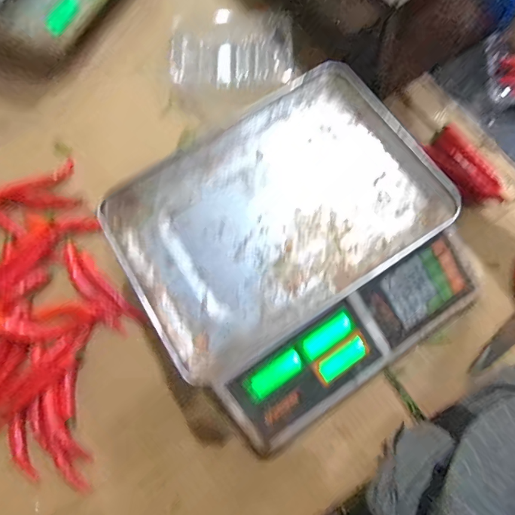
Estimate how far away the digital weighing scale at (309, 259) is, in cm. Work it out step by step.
Edge pixels: (171, 364), (435, 164)
Actual size ≈ 37.8 cm
Size in the image = √((435 - 171)² + (364 - 164)²) = 331 px
Focal length ≈ 400 px
Distance = focal length × actual size / size in the image = 400 × 37.8 / 331 = 45.7 cm
